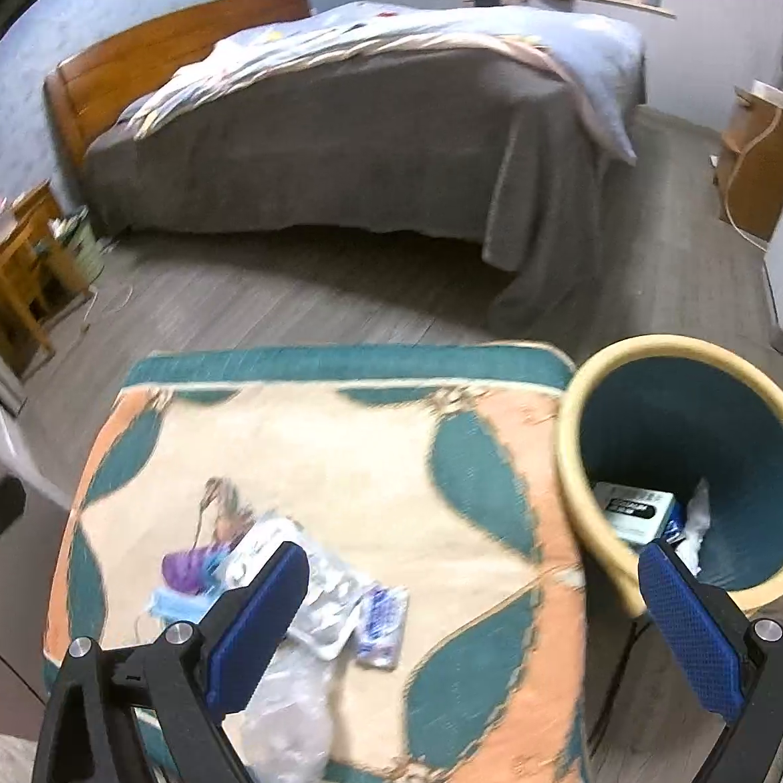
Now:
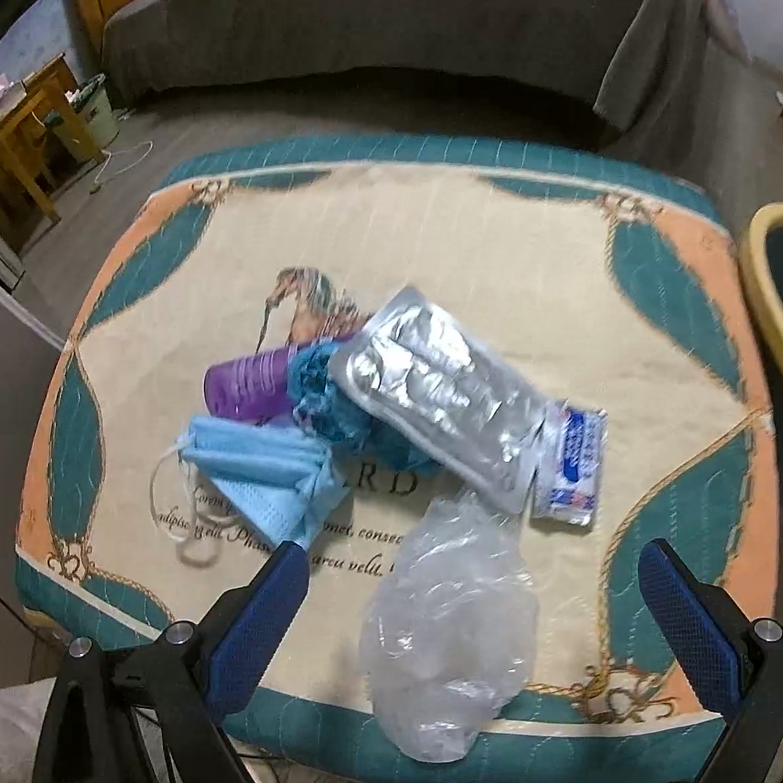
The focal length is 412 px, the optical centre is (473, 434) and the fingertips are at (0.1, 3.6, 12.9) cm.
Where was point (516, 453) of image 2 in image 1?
[332, 621]
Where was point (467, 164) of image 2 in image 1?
[331, 378]
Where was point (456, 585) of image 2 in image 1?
[276, 698]
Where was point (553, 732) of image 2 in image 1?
out of view
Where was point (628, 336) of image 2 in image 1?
[435, 522]
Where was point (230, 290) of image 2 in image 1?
[178, 490]
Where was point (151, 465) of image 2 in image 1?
[135, 612]
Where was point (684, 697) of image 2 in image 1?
out of view
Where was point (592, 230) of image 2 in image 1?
[419, 427]
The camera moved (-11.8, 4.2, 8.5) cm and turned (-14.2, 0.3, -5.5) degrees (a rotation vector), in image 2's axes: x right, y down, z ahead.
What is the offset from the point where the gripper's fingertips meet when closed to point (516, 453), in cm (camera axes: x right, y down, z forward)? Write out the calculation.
In image 1: (332, 621)
Lens distortion: too large to triangulate
Depth by eye: about 17.3 cm
Right of the camera = (x - centre x) * depth / focal length = (516 - 473) * 17.3 / 412 = 1.8 cm
Down from the camera = (y - centre y) * depth / focal length = (453 - 434) * 17.3 / 412 = 0.8 cm
From the fingertips = (right, down, depth) - fingertips = (1.8, 0.8, 17.3) - (0.1, 3.6, 12.9) = (1.7, -2.8, 4.4) cm
Between the fingers? no
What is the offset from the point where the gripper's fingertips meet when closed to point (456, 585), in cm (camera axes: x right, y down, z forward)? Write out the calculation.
In image 1: (276, 698)
Lens distortion: too large to triangulate
Depth by eye: about 13.0 cm
Right of the camera: about -0.5 cm
Down from the camera: about 5.0 cm
From the fingertips = (right, down, depth) - fingertips = (-0.5, 5.0, 13.0) - (0.1, 3.6, 12.9) = (-0.6, 1.4, 0.1) cm
Between the fingers? maybe
